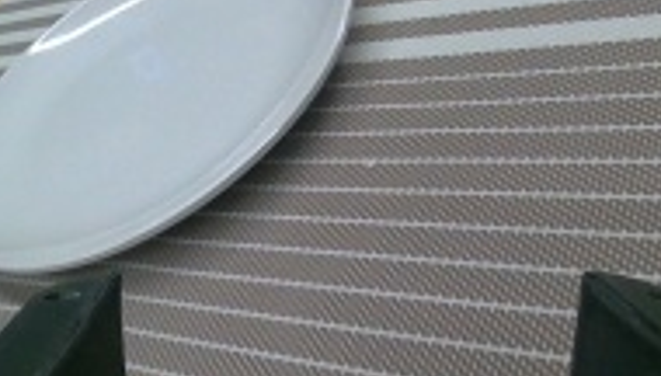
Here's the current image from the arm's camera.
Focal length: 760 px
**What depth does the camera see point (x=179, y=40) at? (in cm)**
I'd say 36.2 cm.

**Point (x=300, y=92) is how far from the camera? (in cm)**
26.8 cm.

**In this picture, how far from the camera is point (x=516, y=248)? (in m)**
About 0.211 m from the camera.

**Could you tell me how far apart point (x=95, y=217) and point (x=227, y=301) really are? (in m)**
Best guess: 0.079 m.

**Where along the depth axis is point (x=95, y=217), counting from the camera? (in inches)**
I'd say 11.4 in.

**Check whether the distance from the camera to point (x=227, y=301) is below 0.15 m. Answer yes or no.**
No

